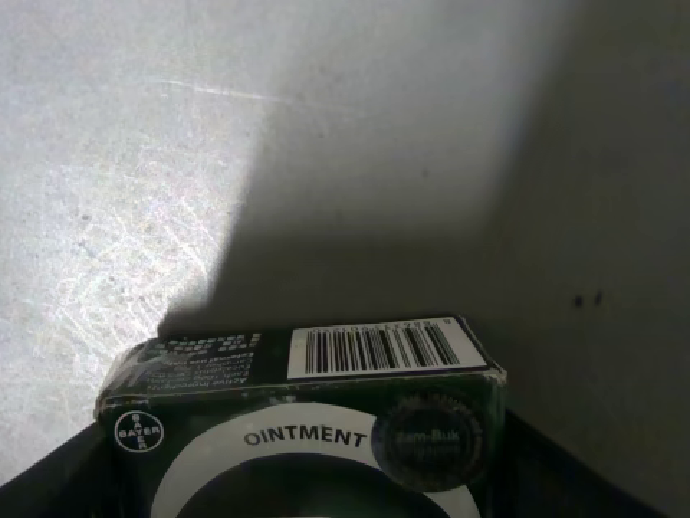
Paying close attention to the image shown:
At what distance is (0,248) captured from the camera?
0.292 feet

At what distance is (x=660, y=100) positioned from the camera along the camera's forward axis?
86 mm

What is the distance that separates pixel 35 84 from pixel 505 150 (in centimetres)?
8.7

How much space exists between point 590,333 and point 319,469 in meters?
0.059

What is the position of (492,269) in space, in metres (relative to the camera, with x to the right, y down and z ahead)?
(0.028, 0.002, 0.092)

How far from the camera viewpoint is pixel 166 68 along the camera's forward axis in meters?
0.081

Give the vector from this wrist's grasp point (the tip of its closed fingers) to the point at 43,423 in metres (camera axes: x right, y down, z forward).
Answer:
(-0.058, 0.003, 0.004)

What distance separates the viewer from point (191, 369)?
0.260ft

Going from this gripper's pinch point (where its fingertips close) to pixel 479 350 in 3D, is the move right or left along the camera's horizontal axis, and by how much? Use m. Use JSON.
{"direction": "right", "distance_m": 0.032}

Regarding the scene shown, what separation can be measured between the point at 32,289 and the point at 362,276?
69 mm

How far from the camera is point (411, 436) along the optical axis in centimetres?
7.3

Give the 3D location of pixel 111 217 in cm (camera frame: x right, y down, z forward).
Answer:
(-4.6, -0.8, 8.8)

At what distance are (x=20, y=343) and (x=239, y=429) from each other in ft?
0.192

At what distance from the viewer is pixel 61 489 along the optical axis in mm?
62

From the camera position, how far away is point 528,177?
0.088 m

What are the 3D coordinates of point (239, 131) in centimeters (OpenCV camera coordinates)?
(-1.9, -2.3, 8.4)

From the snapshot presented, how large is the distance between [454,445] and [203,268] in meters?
0.055

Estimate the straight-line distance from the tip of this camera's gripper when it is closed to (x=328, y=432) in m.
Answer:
0.025

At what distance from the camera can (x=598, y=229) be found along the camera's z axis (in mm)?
91

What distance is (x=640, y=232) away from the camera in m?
0.091

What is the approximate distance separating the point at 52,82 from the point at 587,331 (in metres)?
0.112
